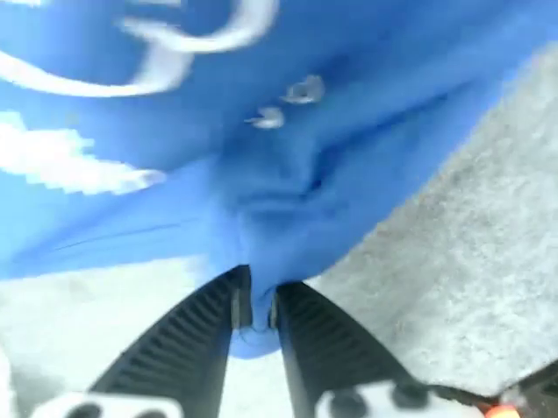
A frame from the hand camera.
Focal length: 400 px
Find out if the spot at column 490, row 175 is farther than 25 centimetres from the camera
no
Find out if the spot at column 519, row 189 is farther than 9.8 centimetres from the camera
yes
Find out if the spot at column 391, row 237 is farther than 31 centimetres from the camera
no
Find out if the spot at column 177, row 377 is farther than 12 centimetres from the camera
no
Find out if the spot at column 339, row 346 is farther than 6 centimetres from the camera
yes
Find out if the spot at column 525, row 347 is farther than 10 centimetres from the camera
yes
